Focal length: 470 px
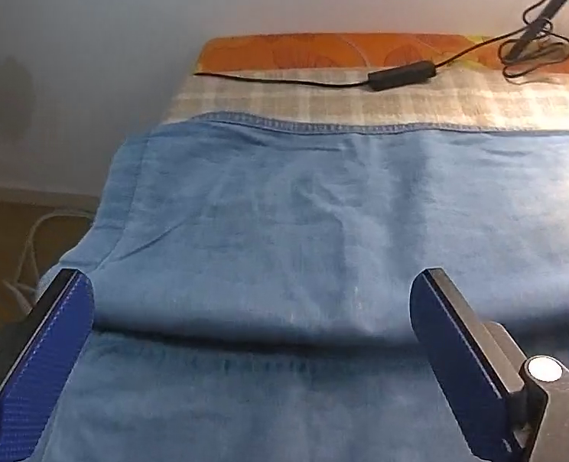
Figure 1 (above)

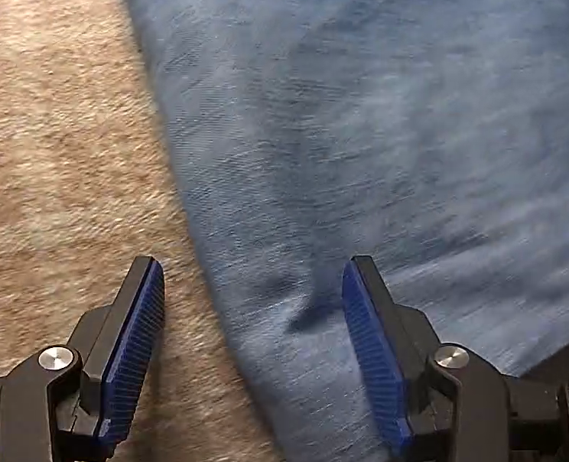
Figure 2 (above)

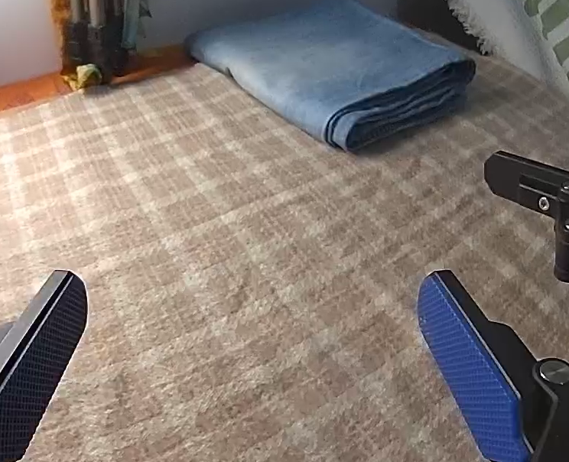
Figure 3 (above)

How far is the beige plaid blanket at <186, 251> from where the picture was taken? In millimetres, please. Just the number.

296

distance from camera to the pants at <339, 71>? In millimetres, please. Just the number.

444

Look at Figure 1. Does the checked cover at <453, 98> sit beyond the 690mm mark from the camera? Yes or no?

no

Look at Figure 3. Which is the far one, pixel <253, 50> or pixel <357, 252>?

pixel <253, 50>

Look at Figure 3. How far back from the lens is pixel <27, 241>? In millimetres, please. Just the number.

283

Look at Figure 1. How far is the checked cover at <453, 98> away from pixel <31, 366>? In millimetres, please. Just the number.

412

